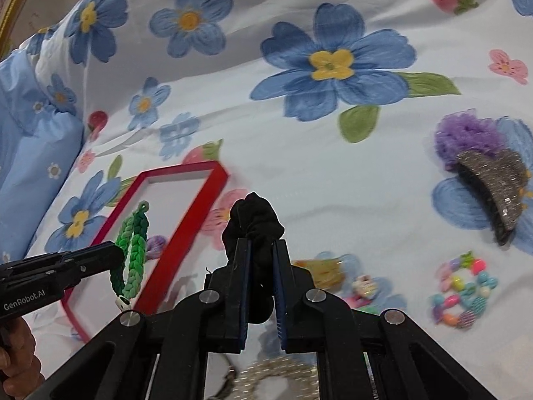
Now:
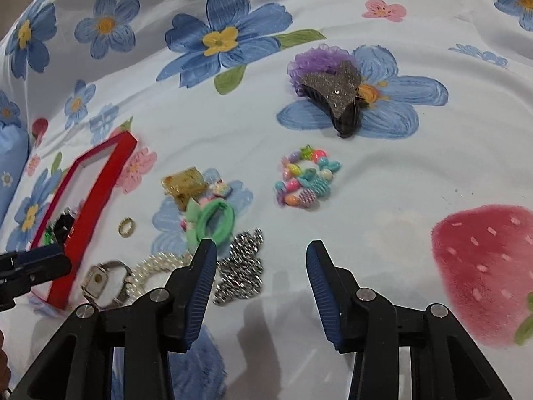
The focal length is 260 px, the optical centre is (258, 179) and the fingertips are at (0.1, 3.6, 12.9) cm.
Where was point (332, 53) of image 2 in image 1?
[484, 125]
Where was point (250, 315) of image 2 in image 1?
out of view
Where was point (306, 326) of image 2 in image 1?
out of view
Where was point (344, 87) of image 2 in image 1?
[511, 185]
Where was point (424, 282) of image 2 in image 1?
out of view
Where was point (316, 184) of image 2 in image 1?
[475, 303]
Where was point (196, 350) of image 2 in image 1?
out of view
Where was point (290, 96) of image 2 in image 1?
[437, 169]
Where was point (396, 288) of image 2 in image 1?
out of view
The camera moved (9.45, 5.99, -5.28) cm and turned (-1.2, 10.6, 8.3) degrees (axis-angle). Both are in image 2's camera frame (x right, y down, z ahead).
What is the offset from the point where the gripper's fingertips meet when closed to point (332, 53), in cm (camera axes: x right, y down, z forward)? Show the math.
Match in image 1: (484, 125)
Lens distortion: too large to triangulate
Depth by eye ≈ 26.4 cm
Right of the camera ≈ 8.4 cm
Down from the camera ≈ -14.5 cm
Offset = (right, down, depth) - fingertips = (8.4, -14.5, 26.4) - (0.1, 3.6, 12.9) = (8.3, -18.1, 13.5) cm
If I closed now, would that point be between the fingertips? no
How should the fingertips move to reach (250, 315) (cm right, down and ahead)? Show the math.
Match in image 1: out of view, so can't triangulate
Depth by eye ≈ 15.2 cm
Right of the camera ≈ -0.5 cm
Down from the camera ≈ 8.9 cm
Offset = (right, down, depth) - fingertips = (-0.5, 8.9, 15.2) - (0.1, 3.6, 12.9) = (-0.6, 5.3, 2.3) cm
If I closed now, would that point be between the fingertips? no
